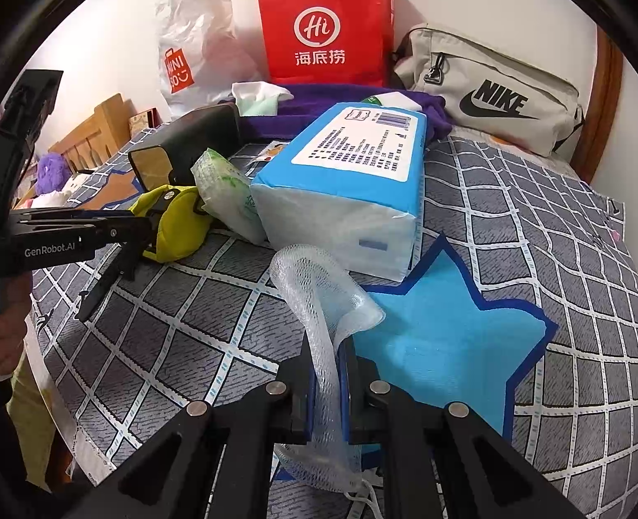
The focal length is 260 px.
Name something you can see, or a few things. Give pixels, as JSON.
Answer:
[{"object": "white foam mesh sleeve", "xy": [322, 305]}]

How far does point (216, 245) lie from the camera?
0.577ft

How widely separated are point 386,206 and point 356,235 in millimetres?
25

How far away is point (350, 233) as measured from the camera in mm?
129

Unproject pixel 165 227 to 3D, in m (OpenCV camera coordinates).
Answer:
(-0.109, -0.024, 0.157)

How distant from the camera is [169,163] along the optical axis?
199 mm

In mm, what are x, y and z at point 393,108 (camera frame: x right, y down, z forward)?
(66, -138, 194)

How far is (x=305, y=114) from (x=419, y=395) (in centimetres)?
38.9

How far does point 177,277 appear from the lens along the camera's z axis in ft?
0.522

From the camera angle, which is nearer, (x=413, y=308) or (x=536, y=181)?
(x=413, y=308)

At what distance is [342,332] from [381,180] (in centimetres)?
7.6

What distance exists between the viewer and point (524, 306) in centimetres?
11.2

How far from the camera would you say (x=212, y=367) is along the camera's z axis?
0.387 feet

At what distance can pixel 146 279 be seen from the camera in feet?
0.526

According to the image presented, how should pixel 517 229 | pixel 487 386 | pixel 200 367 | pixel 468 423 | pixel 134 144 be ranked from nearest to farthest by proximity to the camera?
pixel 468 423
pixel 487 386
pixel 200 367
pixel 517 229
pixel 134 144

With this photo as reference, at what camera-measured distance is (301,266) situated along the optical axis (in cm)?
12.4

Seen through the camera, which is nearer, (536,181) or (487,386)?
(487,386)

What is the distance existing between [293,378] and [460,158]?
286 mm
